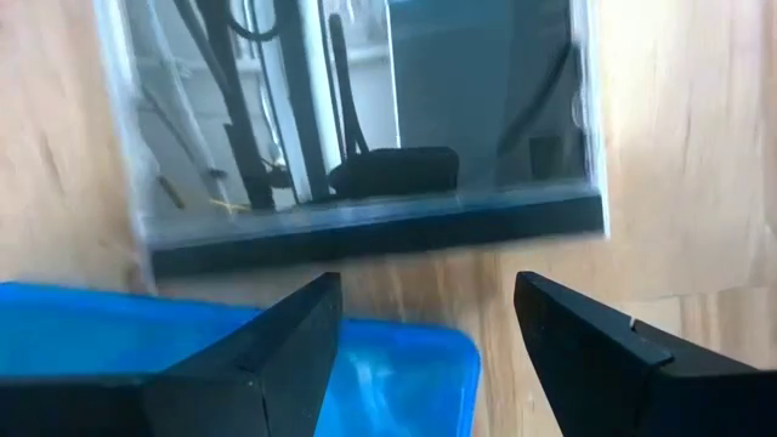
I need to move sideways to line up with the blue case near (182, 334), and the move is 7.1 centimetres left.
